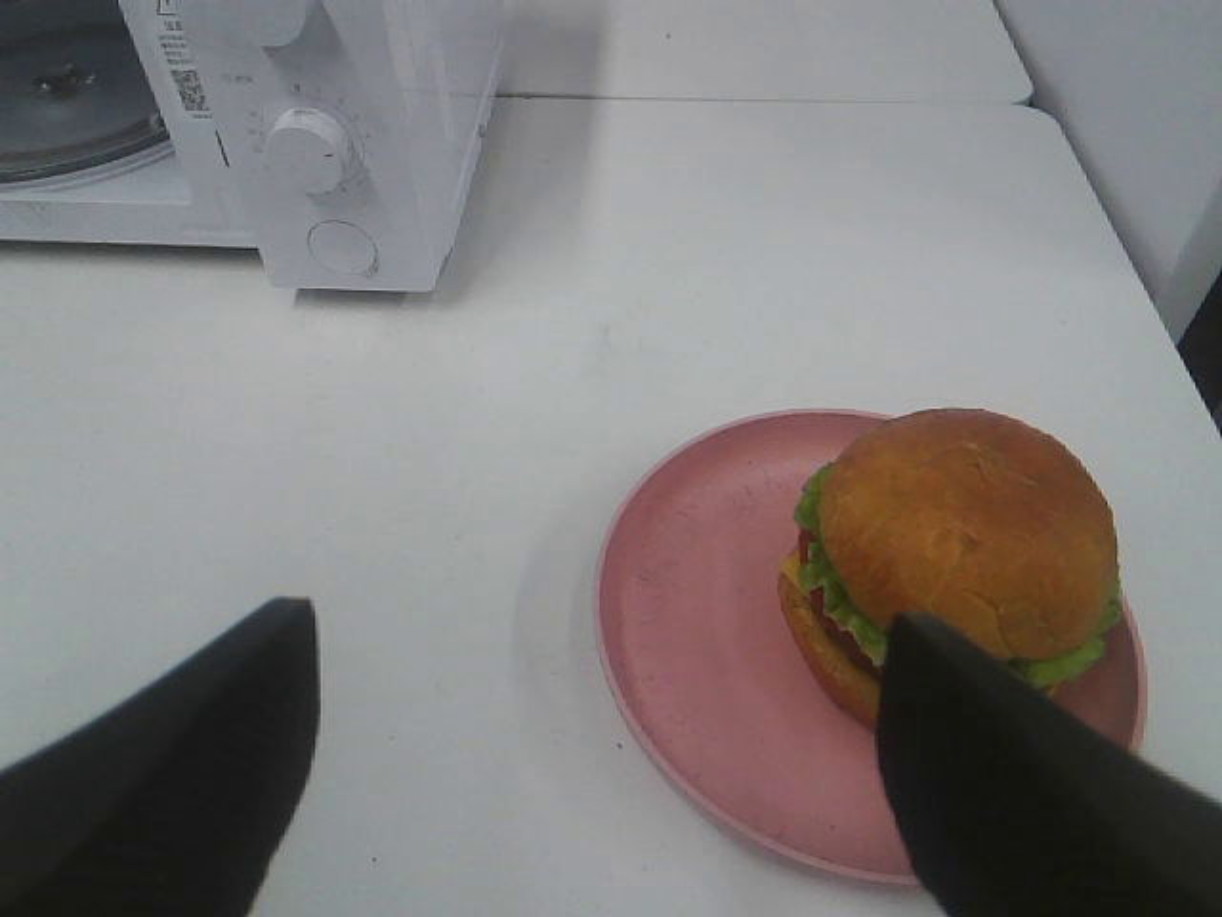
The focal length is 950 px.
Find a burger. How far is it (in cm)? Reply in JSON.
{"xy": [951, 514], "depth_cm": 29.8}
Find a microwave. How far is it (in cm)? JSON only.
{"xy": [308, 132], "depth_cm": 42.6}
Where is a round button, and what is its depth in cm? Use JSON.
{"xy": [340, 247], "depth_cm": 47.7}
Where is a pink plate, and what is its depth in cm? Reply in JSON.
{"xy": [718, 696], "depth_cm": 35.7}
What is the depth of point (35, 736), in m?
0.355
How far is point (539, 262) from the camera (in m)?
0.556
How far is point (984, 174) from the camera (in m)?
0.598
